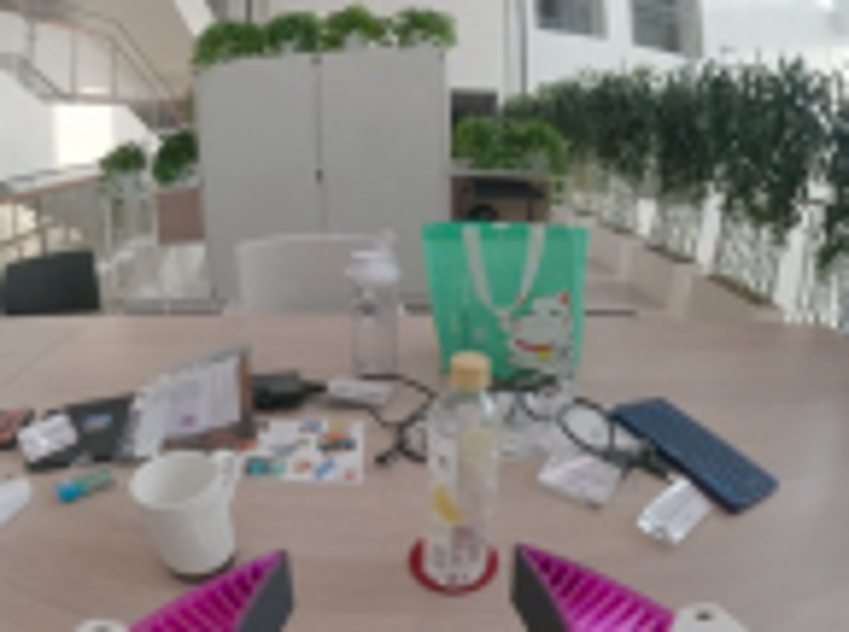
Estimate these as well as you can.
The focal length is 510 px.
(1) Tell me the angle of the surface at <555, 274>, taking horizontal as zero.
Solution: 84°.
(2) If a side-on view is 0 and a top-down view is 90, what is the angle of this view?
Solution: 20°.
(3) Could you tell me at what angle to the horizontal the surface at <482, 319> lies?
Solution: 89°.
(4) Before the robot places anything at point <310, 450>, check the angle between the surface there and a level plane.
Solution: 1°.
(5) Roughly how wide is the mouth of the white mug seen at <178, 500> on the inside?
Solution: 7.7 centimetres.
